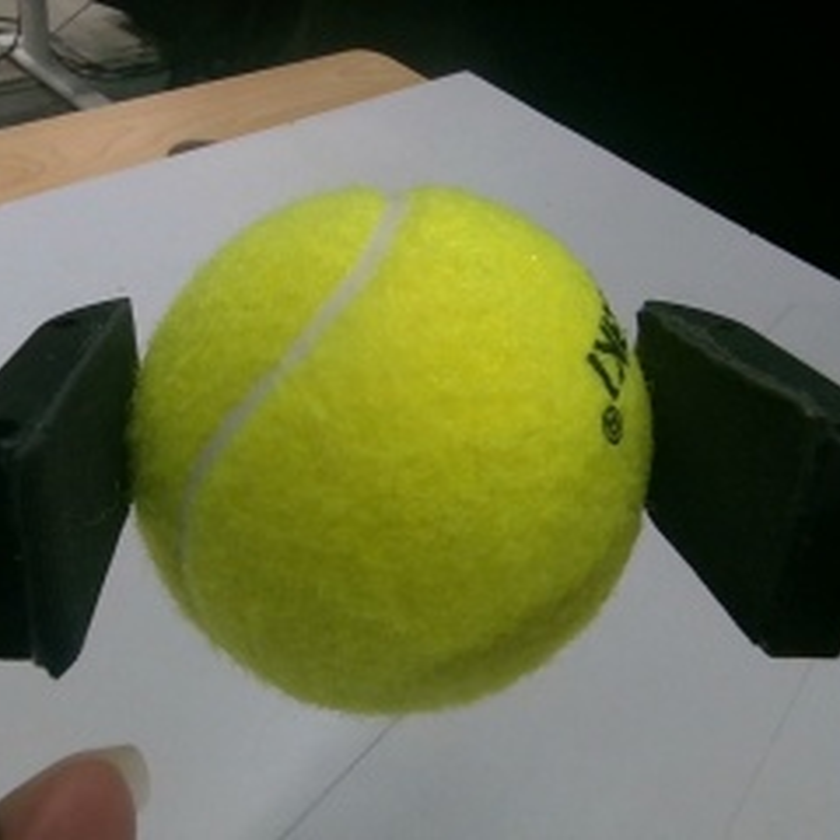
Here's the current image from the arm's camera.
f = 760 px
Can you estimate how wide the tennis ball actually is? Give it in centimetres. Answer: 6.6
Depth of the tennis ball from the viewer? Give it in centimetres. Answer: 8.2
